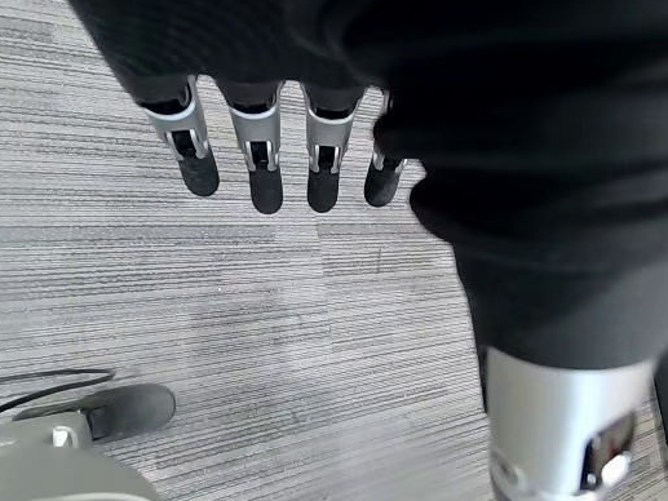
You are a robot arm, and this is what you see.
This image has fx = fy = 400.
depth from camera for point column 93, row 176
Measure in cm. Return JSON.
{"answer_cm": 53.7}
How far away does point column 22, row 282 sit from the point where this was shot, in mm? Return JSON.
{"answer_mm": 487}
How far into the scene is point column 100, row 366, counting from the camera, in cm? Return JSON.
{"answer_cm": 50.2}
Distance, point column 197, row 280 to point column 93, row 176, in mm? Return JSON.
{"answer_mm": 194}
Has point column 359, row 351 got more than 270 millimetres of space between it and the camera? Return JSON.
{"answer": true}
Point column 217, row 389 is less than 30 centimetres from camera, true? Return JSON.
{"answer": false}
